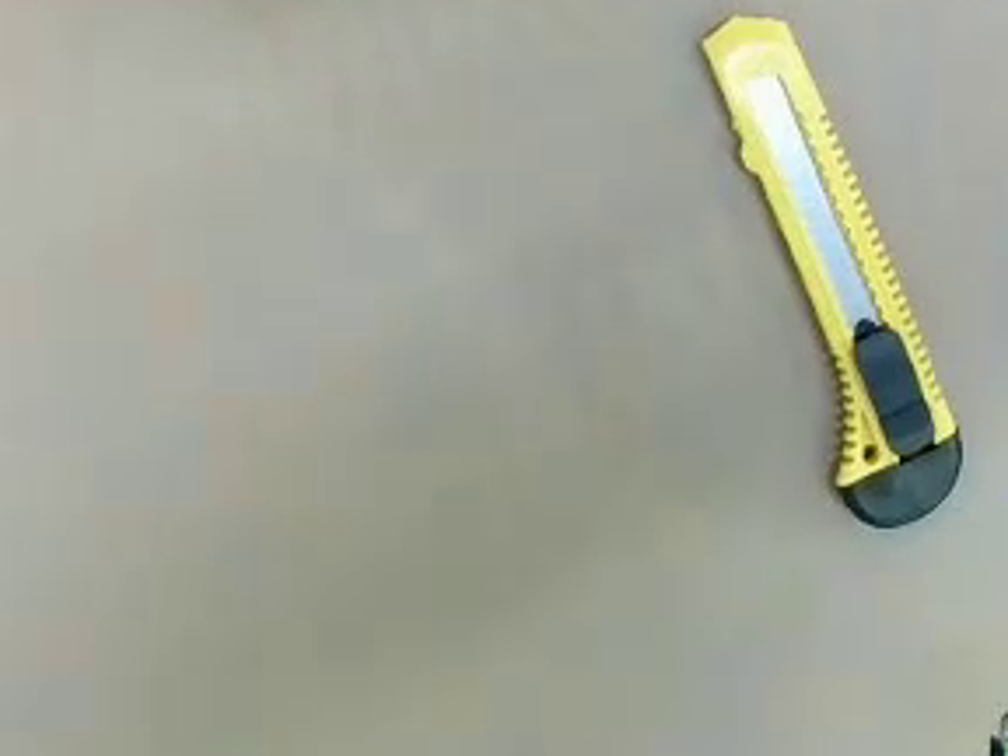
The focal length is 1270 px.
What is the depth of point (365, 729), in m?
0.367
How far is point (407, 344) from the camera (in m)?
0.337
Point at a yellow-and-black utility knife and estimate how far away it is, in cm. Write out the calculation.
Position in the image: (897, 432)
Opposite edges: (764, 20), (916, 519)
Apparent size = sqrt((916 - 764)**2 + (519 - 20)**2) = 522 px
True size ~ 14.2 cm
Distance = focal length * true size / apparent size = 1270 * 14.2 / 522 = 34.5 cm
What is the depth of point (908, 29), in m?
0.318
